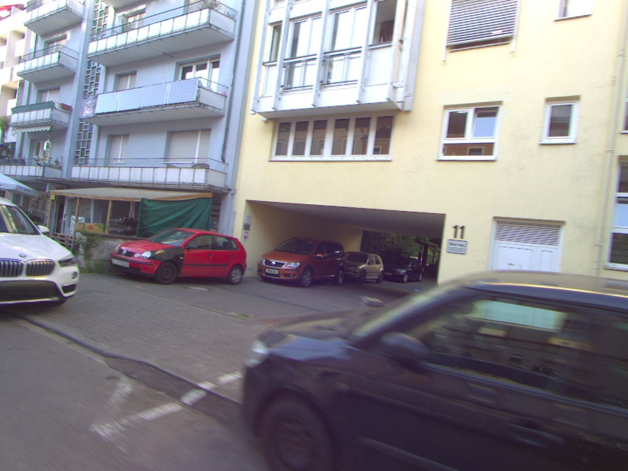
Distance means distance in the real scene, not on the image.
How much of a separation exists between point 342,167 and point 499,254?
16.3 ft

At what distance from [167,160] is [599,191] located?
49.3 feet

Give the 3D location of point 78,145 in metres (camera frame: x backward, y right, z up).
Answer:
(-20.70, -12.16, 4.46)

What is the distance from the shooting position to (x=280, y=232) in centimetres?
1552

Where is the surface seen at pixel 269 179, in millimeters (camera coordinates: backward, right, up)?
(-13183, -1490, 1818)

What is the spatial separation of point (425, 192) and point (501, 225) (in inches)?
80.6

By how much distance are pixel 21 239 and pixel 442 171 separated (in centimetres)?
887

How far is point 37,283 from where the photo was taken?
545 cm

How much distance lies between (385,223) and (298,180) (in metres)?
4.47

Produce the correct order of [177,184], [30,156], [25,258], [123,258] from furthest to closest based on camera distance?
[30,156] > [177,184] > [123,258] > [25,258]

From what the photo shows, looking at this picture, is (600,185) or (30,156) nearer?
(600,185)

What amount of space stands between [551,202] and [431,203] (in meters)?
2.74

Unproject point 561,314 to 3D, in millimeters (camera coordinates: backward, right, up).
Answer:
(-1809, 1190, -363)

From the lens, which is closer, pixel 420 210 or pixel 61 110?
pixel 420 210

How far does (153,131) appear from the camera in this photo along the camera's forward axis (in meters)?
16.9

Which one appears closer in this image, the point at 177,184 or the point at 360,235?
the point at 177,184

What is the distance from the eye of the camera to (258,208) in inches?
563

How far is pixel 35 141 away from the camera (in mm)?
23395

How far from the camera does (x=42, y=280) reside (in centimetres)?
557

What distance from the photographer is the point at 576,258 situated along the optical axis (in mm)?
8250

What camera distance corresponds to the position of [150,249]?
9.80 metres

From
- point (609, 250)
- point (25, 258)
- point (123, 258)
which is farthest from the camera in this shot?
point (123, 258)

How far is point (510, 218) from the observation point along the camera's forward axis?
906cm
